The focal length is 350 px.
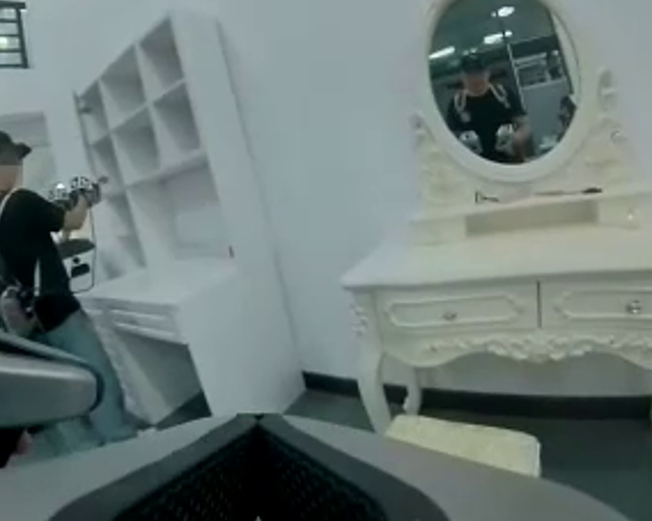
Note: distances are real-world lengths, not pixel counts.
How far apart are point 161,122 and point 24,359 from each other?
138.9cm

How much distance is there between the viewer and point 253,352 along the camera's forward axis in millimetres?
1366

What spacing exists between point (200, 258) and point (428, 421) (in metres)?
1.22

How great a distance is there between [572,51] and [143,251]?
180.6 cm

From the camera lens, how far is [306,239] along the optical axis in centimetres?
137.7

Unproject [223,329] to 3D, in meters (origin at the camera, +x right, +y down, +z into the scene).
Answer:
(-0.375, 0.261, 1.243)

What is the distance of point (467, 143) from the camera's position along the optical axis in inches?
40.13

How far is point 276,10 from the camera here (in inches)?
43.01

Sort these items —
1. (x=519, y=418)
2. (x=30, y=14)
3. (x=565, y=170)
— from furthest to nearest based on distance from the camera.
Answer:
(x=30, y=14) > (x=519, y=418) > (x=565, y=170)

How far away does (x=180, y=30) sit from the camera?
1.07m

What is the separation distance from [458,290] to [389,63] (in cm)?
73.9

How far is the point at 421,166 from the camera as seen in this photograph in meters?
1.08

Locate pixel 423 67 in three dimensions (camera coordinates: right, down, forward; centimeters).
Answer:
(31.5, -58.9, 98.2)

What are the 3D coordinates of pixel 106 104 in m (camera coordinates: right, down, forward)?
(-1.027, -0.744, 1.350)

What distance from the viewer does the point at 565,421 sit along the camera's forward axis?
1.16m

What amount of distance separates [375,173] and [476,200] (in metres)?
0.34

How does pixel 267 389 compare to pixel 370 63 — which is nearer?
pixel 370 63

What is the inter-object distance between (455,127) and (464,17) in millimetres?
339

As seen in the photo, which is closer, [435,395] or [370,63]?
[370,63]

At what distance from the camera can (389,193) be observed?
117.3 cm

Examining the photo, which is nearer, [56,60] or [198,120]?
[198,120]

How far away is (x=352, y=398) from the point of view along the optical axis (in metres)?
1.54

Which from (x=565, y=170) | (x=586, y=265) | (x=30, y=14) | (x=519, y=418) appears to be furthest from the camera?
(x=30, y=14)
